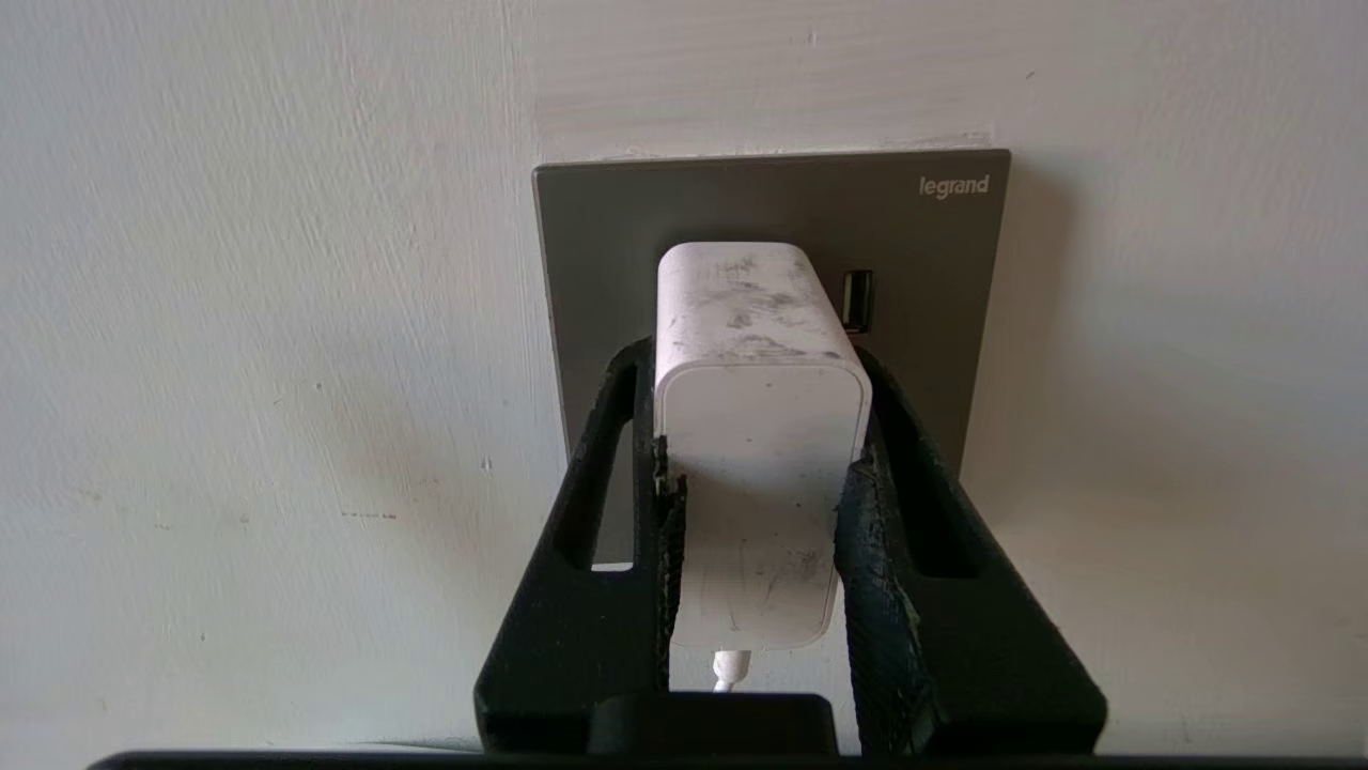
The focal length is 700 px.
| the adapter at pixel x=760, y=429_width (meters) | 0.029 |
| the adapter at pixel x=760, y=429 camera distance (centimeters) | 10.2 |
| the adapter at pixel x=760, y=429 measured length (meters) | 0.075 |
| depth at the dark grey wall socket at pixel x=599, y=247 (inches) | 5.4 |
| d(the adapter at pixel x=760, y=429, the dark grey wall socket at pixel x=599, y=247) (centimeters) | 5.6 |
